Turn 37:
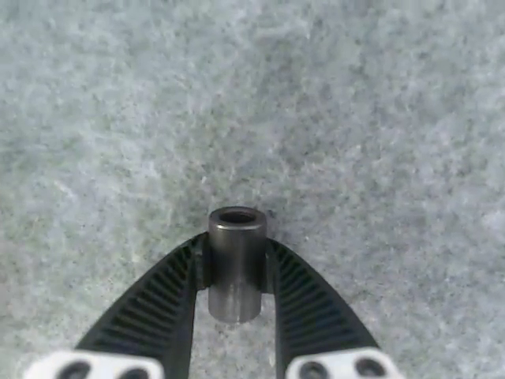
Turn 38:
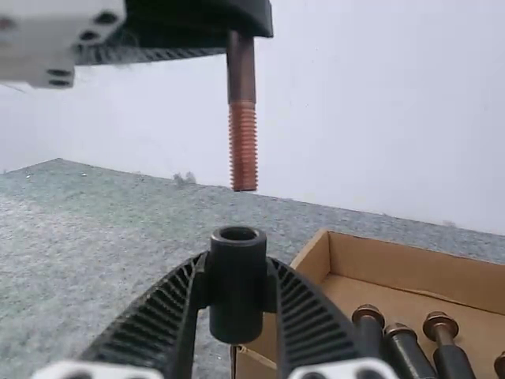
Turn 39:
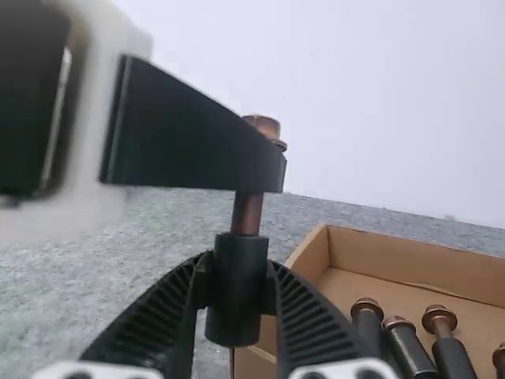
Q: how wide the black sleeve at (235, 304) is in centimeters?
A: 1.7
